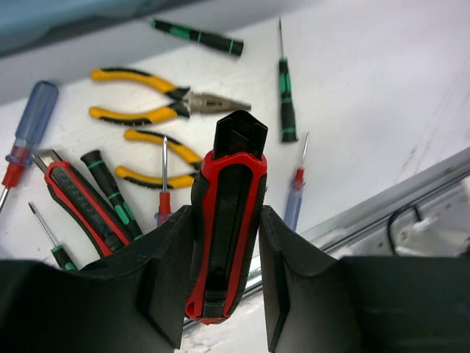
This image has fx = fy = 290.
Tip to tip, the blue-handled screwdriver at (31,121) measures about 0.117 meters.
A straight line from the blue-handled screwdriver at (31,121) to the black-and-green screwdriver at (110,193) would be 0.094 meters long.
